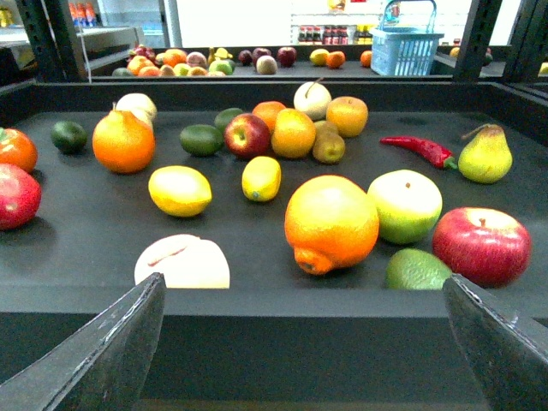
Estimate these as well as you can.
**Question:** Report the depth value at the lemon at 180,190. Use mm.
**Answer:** Depth: 424 mm.

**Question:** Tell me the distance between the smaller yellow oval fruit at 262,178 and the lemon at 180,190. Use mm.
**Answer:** Roughly 112 mm in a straight line.

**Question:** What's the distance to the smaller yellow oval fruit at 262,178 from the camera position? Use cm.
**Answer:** Looks like 47.0 cm.

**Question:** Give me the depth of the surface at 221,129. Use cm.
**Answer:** I'd estimate 63.8 cm.

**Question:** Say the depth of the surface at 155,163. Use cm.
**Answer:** That's 59.6 cm.

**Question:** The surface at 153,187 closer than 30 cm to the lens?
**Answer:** no

